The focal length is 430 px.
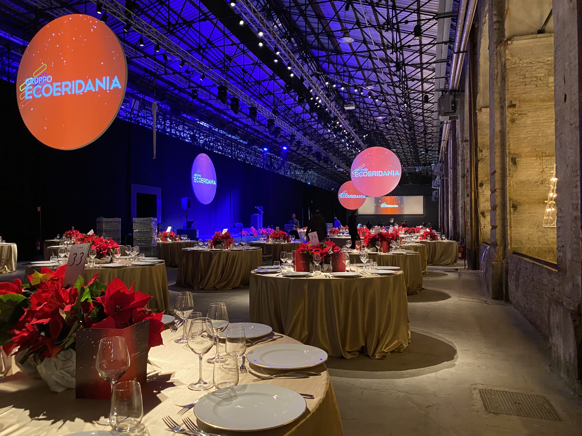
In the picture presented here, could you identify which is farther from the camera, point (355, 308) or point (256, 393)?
point (355, 308)

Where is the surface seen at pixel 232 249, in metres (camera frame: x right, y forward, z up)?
(-1.04, 7.58, -0.57)

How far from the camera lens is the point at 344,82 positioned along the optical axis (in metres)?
13.1

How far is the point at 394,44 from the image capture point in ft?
35.2

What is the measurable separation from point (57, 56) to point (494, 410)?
4907mm

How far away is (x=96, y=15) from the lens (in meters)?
10.1

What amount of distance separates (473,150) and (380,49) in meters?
4.26

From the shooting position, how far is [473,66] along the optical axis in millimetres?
8258

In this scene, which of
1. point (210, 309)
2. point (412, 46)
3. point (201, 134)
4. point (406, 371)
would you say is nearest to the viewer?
point (210, 309)

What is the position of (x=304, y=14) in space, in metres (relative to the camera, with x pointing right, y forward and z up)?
(0.31, 9.56, 4.57)

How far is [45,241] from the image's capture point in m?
9.85

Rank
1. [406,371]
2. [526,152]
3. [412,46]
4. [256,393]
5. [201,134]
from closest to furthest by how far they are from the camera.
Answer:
1. [256,393]
2. [406,371]
3. [526,152]
4. [412,46]
5. [201,134]

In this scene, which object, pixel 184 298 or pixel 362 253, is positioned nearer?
pixel 184 298

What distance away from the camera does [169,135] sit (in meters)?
17.2

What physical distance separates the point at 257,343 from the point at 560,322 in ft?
8.42

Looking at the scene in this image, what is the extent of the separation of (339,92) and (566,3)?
13979 millimetres

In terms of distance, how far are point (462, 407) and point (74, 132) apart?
4.16 m

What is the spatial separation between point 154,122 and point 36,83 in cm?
731

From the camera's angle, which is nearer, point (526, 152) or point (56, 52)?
point (56, 52)

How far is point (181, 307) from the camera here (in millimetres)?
1491

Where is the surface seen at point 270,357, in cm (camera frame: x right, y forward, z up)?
(-7, 138, -45)

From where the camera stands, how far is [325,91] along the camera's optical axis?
1620cm

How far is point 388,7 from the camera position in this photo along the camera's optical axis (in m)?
9.05
